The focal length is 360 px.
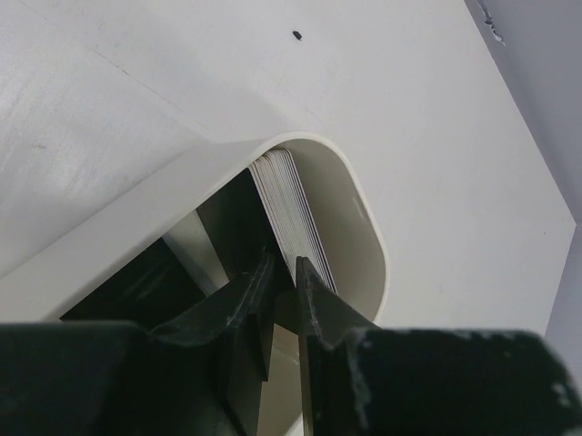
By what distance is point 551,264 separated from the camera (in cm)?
56.7

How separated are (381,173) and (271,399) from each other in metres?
0.189

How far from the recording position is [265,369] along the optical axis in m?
0.119

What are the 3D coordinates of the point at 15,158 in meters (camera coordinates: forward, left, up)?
(0.139, 0.111, 0.025)

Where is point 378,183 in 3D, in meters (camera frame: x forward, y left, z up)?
(0.279, -0.066, 0.030)

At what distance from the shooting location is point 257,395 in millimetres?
105

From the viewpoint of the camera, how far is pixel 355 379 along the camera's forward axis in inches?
1.20

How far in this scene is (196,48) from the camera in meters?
0.179

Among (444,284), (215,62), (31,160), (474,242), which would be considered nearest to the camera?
(31,160)

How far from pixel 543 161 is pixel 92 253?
569 millimetres

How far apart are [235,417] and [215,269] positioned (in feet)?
0.415

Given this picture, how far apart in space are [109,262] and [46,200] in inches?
2.85

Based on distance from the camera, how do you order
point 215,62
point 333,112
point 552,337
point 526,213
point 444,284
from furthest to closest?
point 552,337 → point 526,213 → point 444,284 → point 333,112 → point 215,62

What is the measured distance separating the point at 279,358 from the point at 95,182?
0.116m

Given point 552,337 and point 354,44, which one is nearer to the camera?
point 354,44

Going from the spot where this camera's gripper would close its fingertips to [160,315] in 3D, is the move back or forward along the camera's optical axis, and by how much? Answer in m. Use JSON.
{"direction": "forward", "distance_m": 0.028}

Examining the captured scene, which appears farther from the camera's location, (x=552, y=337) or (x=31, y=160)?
(x=552, y=337)

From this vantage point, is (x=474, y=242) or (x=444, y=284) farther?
(x=474, y=242)

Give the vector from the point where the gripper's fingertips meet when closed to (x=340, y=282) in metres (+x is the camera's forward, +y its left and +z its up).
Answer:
(0.028, -0.027, -0.014)

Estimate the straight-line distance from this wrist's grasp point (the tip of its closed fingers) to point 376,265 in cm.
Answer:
4.6

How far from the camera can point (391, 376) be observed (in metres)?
0.031

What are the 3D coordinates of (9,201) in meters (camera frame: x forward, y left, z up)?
(0.140, 0.113, 0.008)

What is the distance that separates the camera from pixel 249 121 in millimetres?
202

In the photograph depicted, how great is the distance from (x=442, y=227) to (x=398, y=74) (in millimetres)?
152

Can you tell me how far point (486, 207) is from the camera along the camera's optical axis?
0.400m

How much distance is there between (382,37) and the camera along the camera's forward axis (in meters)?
0.262

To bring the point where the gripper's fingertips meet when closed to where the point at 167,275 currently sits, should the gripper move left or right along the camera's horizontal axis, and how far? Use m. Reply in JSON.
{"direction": "left", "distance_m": 0.059}
